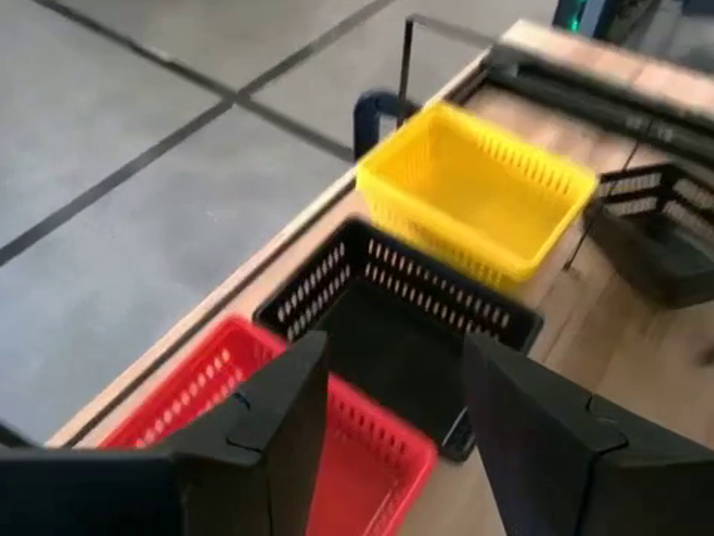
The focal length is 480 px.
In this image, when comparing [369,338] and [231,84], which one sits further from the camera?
[231,84]

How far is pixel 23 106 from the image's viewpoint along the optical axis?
6.975ft

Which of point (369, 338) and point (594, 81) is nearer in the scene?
point (369, 338)

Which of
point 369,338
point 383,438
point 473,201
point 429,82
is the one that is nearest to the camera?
point 383,438

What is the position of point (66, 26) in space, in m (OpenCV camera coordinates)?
(-1.538, -1.279, 2.546)

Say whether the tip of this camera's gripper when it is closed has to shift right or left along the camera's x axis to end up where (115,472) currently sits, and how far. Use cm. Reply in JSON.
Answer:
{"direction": "left", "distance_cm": 2.8}

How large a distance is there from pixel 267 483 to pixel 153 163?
2.030m

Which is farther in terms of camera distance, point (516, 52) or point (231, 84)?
point (231, 84)

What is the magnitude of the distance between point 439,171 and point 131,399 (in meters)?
0.331

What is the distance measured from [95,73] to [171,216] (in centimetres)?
108.7

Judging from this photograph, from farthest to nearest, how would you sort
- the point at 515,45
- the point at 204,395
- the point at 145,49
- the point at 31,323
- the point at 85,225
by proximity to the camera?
the point at 145,49 → the point at 85,225 → the point at 31,323 → the point at 515,45 → the point at 204,395

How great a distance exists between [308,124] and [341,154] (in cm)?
23.4

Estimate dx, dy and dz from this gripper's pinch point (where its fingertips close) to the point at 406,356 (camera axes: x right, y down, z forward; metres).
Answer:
(0.030, 0.052, 0.284)

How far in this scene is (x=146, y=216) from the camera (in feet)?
5.614

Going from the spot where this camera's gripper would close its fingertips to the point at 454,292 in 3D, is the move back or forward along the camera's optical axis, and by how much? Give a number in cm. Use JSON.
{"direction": "forward", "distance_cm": 25.8}

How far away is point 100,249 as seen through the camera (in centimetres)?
162.6

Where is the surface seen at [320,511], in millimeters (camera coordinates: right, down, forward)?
(-24, 158, 310)

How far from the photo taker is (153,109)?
6.841ft

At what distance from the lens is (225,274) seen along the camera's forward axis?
1.546 meters

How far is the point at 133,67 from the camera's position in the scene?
2290mm

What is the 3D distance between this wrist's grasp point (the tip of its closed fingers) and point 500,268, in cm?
25.4

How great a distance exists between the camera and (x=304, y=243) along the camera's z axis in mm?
477

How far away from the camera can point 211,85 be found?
7.187 ft

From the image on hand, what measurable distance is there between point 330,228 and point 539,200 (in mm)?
198

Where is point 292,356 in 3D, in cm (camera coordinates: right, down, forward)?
(-1.2, 1.6, 9.0)

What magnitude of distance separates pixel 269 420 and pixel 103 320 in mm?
1590

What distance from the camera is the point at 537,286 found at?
44.8 cm
